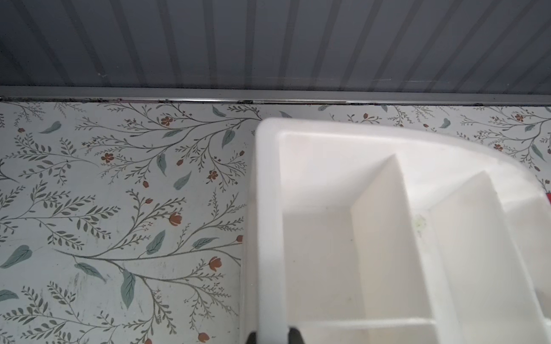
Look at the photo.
Could you estimate how far pixel (25, 77) is from the camera?
1: 73.0 cm
2: 43.8 cm
3: 26.3 cm
4: 15.8 cm
Answer: 2
Camera distance of pixel (467, 45)?
1: 86.6 cm
2: 46.6 cm
Answer: 2
From this vantage point, how far off is pixel (521, 24)?
1: 89.2 cm
2: 44.1 cm
Answer: 2
Which sits closer to the camera, pixel (151, 338) or pixel (35, 180), in this frame?
1: pixel (35, 180)
2: pixel (151, 338)
Answer: 2
Estimate the distance that separates pixel (96, 319) and pixel (521, 24).
1: 68.2 cm
2: 37.1 cm
Answer: 1
Quick one: depth of pixel (150, 233)?
1: 22.4 cm
2: 14.3 cm
3: 35.1 cm
4: 9.1 cm
Answer: 3
Say how far pixel (150, 233) is from pixel (467, 45).
1: 54.2 cm
2: 111.0 cm
Answer: 1
